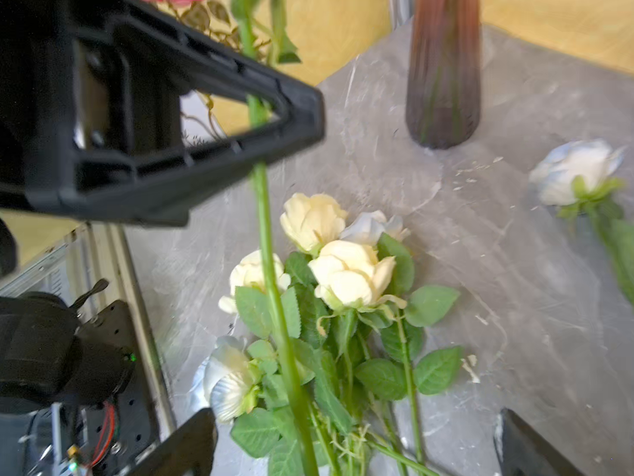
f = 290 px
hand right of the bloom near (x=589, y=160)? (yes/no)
No.

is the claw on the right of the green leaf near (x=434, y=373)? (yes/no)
No.

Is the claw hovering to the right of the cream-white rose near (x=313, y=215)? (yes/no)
Yes.

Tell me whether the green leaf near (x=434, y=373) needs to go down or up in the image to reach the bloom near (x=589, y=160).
up

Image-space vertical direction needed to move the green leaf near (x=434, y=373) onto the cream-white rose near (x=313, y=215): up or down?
up

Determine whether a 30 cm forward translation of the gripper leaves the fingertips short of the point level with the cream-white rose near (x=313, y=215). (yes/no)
No.

